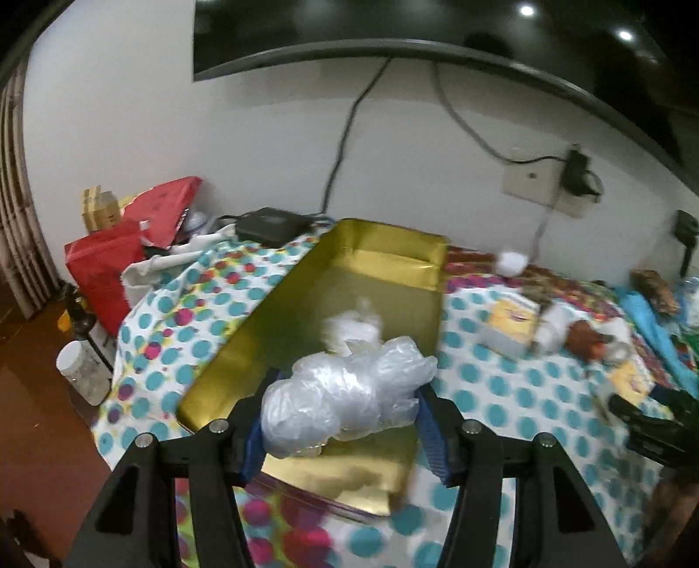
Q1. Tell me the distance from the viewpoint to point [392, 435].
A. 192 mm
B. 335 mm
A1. A.

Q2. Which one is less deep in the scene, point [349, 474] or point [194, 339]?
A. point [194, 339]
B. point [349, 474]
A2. B.

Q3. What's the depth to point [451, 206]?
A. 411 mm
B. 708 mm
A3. A.

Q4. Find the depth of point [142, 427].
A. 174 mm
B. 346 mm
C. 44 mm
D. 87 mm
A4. A.

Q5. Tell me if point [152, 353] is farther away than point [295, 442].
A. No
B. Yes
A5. B.

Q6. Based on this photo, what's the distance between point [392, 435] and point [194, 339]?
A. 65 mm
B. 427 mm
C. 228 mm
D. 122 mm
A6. C.

